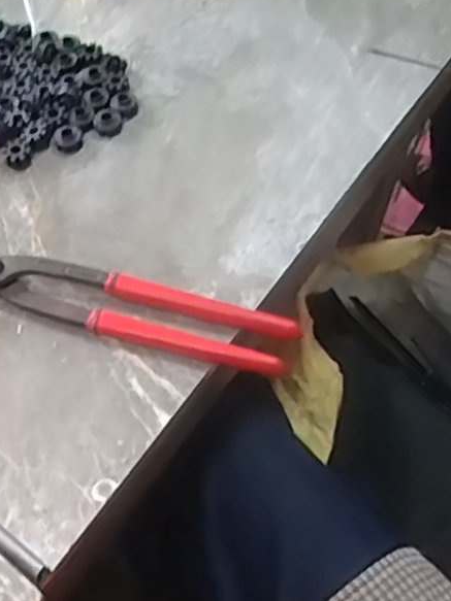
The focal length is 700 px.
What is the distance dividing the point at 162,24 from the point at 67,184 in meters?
0.169

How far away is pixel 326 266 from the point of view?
24.27 inches

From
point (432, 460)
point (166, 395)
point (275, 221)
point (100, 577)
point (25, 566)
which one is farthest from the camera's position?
point (100, 577)

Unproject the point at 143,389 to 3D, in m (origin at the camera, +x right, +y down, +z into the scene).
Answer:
(-0.044, 0.048, 0.380)

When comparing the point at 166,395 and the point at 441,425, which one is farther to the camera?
the point at 441,425

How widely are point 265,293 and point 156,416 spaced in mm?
97

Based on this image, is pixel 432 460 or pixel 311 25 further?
pixel 432 460

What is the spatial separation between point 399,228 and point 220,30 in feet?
2.874

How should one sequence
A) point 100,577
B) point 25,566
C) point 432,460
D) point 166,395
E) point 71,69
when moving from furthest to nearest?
point 100,577, point 432,460, point 71,69, point 166,395, point 25,566

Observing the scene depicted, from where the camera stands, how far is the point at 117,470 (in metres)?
0.357

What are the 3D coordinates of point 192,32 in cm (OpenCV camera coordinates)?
(-2.5, -20.8, 52.3)

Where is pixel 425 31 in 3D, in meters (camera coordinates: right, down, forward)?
(0.151, -0.203, 0.520)

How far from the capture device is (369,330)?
0.754m

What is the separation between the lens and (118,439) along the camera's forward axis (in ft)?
1.201

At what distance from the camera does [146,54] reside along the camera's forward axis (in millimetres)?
514

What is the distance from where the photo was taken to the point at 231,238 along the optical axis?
42.8cm

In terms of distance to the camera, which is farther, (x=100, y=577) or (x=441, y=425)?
(x=100, y=577)

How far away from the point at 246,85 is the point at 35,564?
1.116 feet

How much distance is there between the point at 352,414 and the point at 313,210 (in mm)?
242

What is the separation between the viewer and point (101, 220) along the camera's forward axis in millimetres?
437

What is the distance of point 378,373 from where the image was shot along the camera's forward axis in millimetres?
596

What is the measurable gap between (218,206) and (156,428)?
14.9 cm

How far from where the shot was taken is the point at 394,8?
0.532 meters
